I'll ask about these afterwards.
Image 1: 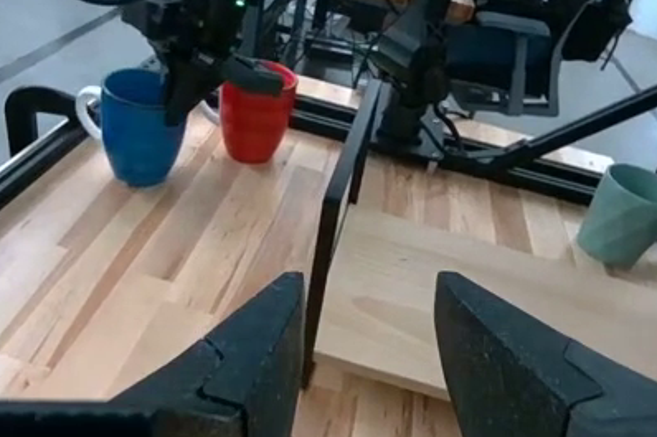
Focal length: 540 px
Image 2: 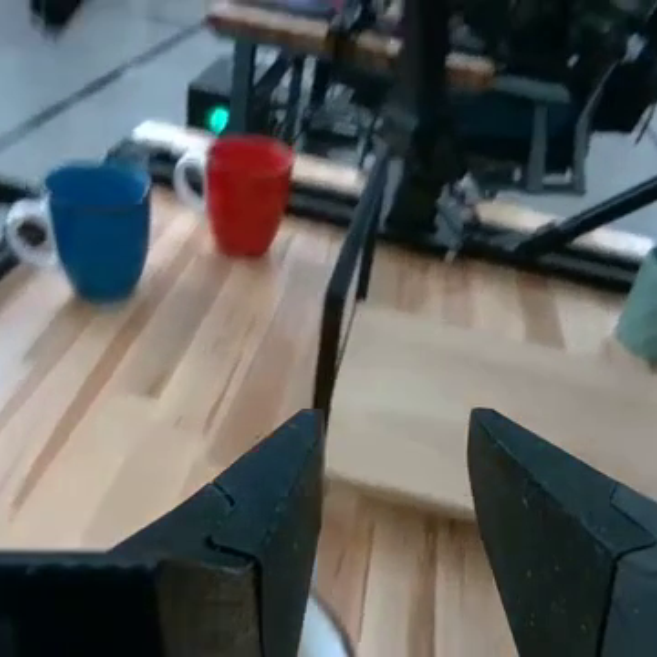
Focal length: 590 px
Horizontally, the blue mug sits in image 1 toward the left.
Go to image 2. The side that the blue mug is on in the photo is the left.
